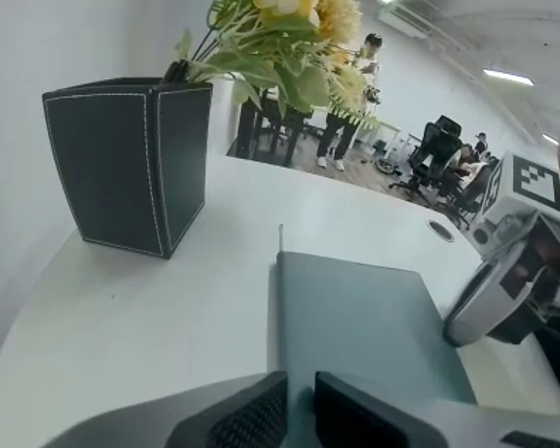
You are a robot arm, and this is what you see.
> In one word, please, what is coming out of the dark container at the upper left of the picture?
Flowers
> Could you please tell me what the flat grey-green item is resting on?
The white desk
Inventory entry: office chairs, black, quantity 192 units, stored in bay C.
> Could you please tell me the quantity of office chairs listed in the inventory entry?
192 units
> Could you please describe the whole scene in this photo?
A white desk in a bright office holds a flat grey-green item, a dark stitched container with yellow flowers, and a device with a black-and-white marker. Black gripper fingers reach in from the bottom edge. In the background, there are people, office chairs and ceiling lights.
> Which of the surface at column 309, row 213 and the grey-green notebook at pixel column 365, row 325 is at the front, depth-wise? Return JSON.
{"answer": "grey-green notebook at pixel column 365, row 325"}
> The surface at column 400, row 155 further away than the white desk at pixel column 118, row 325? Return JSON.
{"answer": true}
